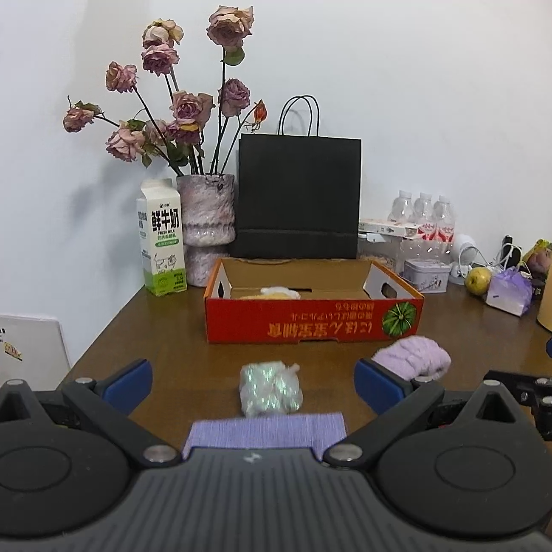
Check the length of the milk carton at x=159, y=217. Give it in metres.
Roughly 0.232 m
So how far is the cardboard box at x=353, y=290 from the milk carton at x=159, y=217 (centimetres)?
Roughly 42.4 cm
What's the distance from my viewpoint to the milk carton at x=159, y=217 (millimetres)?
Roughly 585 mm
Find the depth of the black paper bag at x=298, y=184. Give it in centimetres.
Roughly 61.6 cm
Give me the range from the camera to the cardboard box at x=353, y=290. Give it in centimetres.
Roughly 65.7 cm
